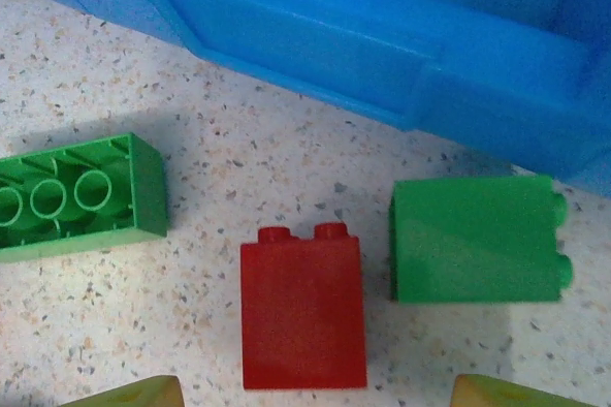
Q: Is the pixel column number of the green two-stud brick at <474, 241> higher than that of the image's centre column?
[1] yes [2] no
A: [1] yes
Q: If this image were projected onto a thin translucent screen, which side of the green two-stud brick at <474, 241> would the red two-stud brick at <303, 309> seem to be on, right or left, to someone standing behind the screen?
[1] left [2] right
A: [2] right
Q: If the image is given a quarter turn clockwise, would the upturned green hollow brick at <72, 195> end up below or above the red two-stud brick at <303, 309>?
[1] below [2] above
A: [2] above
